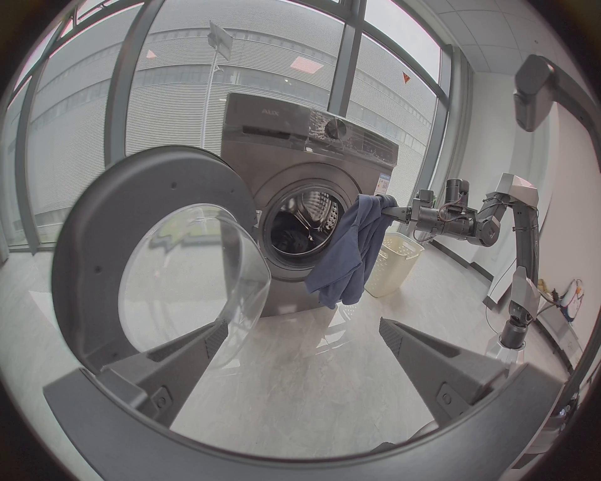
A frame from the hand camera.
Q1. closer one? the point at (419,272) / the point at (400,181)
a) the point at (419,272)
b) the point at (400,181)
A1. a

Q2. How far away from the viewer does the point at (232,216) sit?
a) 0.9 metres
b) 0.5 metres
c) 1.6 metres
d) 0.3 metres
A2. d

Q3. Which has the larger depth value, the point at (449,254) or the point at (179,123)?
a) the point at (179,123)
b) the point at (449,254)
A3. b

Q4. Length of the straight line joining the point at (357,115) and the point at (419,272)?
a) 0.8 metres
b) 1.5 metres
A4. b

Q5. Camera distance of the point at (415,185)?
a) 1.8 metres
b) 4.4 metres
c) 2.8 metres
A5. a

Q6. How far apart are the point at (400,181) and the point at (449,254) in real space, point to point?
a) 0.3 metres
b) 1.4 metres
c) 0.7 metres
A6. b

